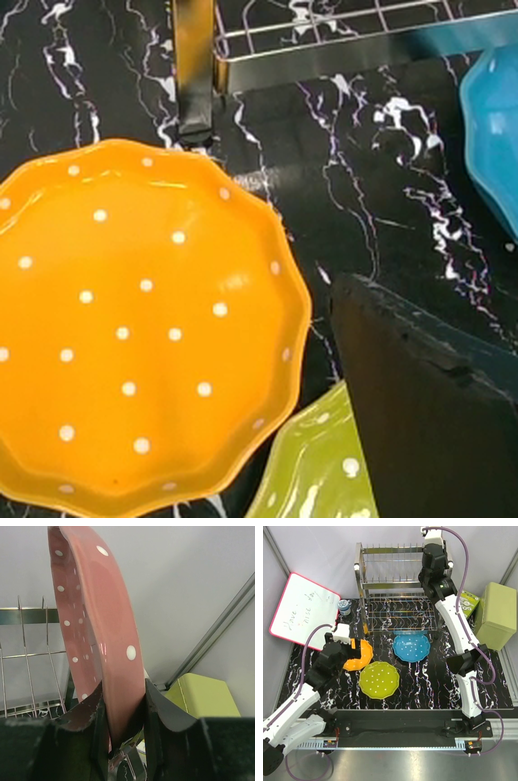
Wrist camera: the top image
distance from the spot at pixel (466, 437) to the orange plate at pixel (128, 325):
0.28 m
distance from the spot at pixel (85, 516) to the spot at pixel (87, 174):
0.18 m
distance from the spot at pixel (103, 393) to the spot at pixel (208, 34):
0.18 m
distance from the spot at pixel (437, 67) to the spot at pixel (98, 446):
0.30 m
camera distance difference the spot at pixel (437, 67) vs the spot at pixel (98, 446):
0.10 m
